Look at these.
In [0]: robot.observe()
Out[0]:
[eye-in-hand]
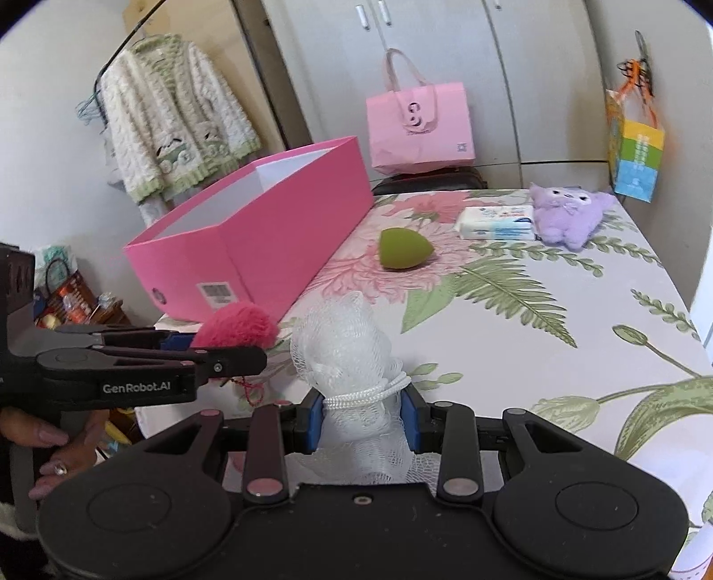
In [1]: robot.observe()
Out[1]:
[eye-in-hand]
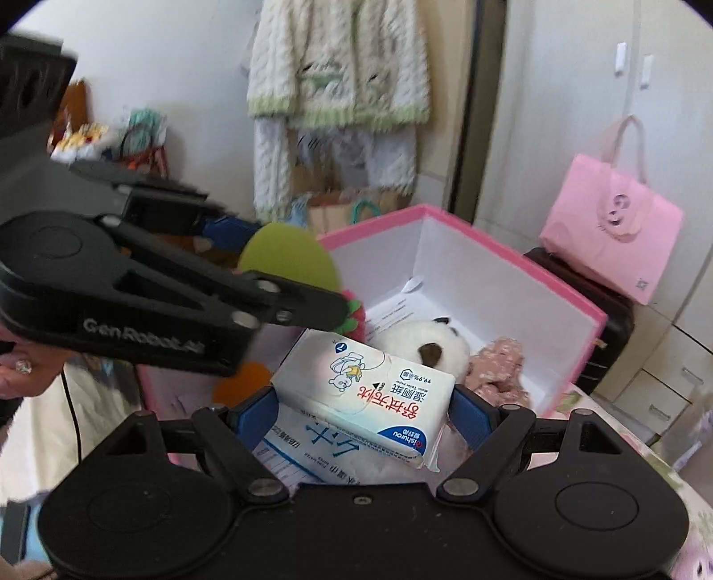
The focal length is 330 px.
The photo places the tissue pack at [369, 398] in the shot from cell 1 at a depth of 125 mm.
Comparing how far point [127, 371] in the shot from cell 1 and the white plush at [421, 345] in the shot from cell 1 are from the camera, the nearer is the white plush at [421, 345] in the shot from cell 1.
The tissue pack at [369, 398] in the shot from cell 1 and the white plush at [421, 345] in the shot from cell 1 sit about 112 mm from each other.
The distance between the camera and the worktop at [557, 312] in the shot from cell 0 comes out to 212 mm.
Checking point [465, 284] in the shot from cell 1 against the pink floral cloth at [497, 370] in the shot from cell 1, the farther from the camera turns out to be point [465, 284] in the shot from cell 1.
